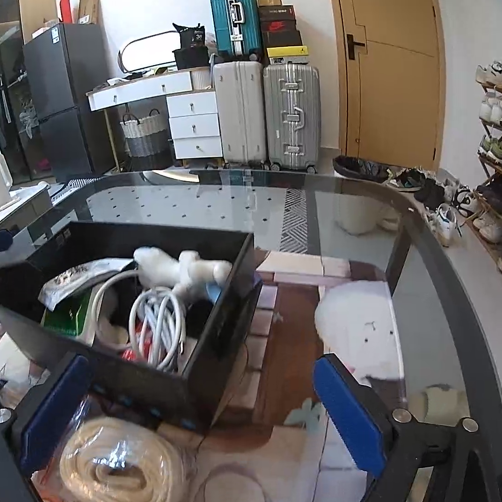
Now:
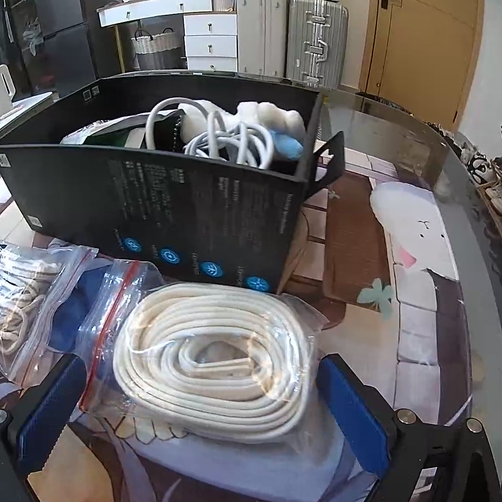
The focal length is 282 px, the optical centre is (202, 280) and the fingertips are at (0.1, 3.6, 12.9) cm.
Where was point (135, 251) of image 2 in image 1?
[100, 392]
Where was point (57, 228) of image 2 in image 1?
[44, 364]
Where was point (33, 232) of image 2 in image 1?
[28, 360]
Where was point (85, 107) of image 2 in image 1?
[60, 250]
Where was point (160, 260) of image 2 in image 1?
[120, 399]
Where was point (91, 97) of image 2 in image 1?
[63, 241]
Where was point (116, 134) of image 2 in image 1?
[82, 291]
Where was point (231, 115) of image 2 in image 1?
[176, 263]
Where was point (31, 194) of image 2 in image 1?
[20, 342]
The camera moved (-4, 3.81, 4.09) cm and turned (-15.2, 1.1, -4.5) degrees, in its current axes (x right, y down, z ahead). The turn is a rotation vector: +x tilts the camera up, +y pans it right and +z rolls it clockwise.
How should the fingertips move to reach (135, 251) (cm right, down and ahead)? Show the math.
Same point in image 1: (100, 392)
Lens distortion: too large to triangulate
Depth: about 14.1 cm
Right of the camera = (x - centre x) * depth / focal length = (135 - 202) * 14.1 / 282 = -3.3 cm
Down from the camera = (y - centre y) * depth / focal length = (251 - 280) * 14.1 / 282 = -1.4 cm
Offset = (right, down, depth) - fingertips = (-3.3, -1.4, 14.1) - (0.1, 3.6, 12.9) = (-3.4, -5.0, 1.2) cm
Between the fingers? no
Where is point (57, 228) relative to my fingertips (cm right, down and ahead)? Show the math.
Same point in image 1: (44, 364)
Lens distortion: too large to triangulate
Depth: about 15.8 cm
Right of the camera: about -9.1 cm
Down from the camera: about -3.2 cm
Offset = (right, down, depth) - fingertips = (-9.1, -3.2, 15.8) - (0.1, 3.6, 12.9) = (-9.2, -6.8, 2.9) cm
Between the fingers? no
